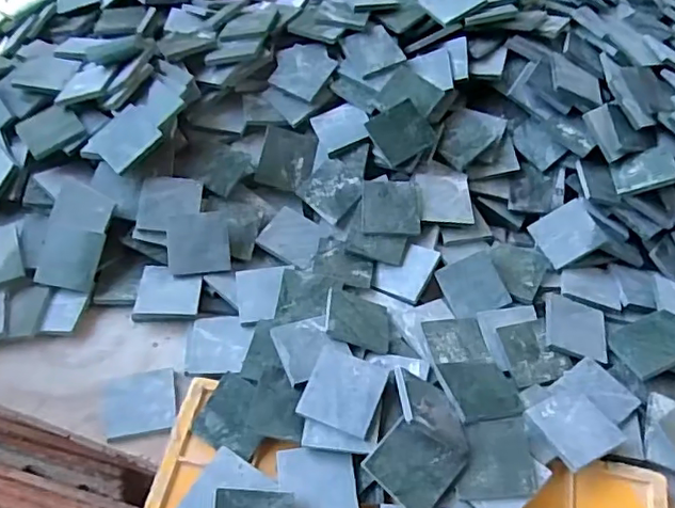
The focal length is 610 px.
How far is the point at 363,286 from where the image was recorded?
1.625 feet

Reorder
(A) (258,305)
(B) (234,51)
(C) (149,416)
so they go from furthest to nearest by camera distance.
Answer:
1. (B) (234,51)
2. (A) (258,305)
3. (C) (149,416)

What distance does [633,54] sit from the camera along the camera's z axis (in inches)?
23.52

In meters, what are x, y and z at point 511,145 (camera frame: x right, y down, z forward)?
(0.160, -0.099, 0.560)

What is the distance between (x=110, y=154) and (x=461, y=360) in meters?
0.326

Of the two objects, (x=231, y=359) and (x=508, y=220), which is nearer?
(x=231, y=359)

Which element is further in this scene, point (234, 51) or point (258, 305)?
point (234, 51)

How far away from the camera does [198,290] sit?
50.1cm

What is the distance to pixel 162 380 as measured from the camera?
1.500 ft

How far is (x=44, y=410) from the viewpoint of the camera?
1.455 feet

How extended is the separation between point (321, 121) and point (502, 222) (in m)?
0.190

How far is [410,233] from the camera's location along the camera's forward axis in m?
0.508

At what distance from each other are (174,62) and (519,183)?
33.8cm

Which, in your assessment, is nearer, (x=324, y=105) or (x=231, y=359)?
(x=231, y=359)

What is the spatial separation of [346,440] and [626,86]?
0.394 meters

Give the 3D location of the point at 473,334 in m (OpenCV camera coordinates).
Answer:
(0.106, 0.062, 0.472)

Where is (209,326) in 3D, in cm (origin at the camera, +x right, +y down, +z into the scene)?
(-10.2, 5.7, 48.5)

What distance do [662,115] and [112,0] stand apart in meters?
0.565

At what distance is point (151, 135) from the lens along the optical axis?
506 millimetres

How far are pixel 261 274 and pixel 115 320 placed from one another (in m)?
0.123

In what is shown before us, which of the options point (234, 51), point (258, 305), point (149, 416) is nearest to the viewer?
point (149, 416)

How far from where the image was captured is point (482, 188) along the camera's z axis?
56.2 centimetres

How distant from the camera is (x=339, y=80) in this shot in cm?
56.1
